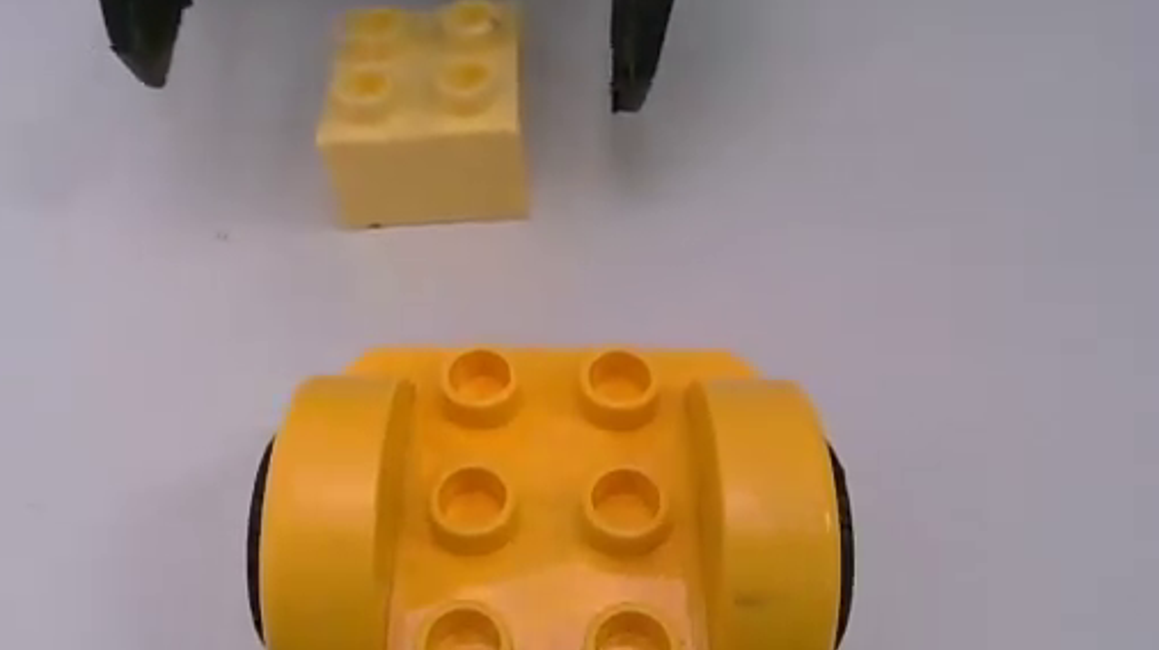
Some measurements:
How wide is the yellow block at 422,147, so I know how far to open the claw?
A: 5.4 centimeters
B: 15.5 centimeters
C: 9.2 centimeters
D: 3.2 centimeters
D
